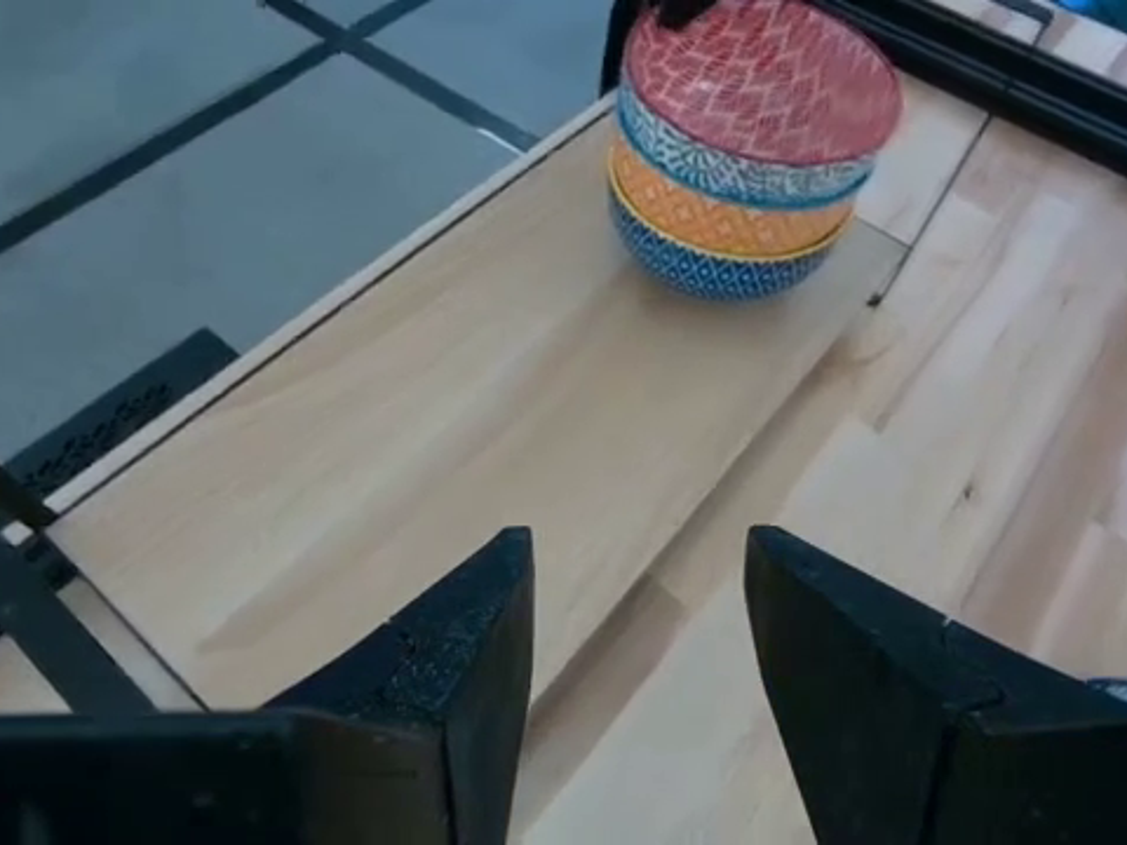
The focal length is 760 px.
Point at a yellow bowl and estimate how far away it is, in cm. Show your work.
Location: (719, 226)
Edges: (614, 179), (824, 237)
Span in the image = sqrt((824 - 614)^2 + (237 - 179)^2) = 218 px
True span ≈ 10.0 cm
Depth = focal length * true span / span in the image = 760 * 10.0 / 218 = 34.9 cm
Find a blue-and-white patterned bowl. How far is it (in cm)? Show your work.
Location: (731, 177)
Edges: (620, 125), (850, 193)
Span in the image = sqrt((850 - 620)^2 + (193 - 125)^2) = 240 px
True span ≈ 10.3 cm
Depth = focal length * true span / span in the image = 760 * 10.3 / 240 = 32.6 cm
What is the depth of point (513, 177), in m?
0.462
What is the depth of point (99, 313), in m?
1.399
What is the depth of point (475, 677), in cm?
6.7
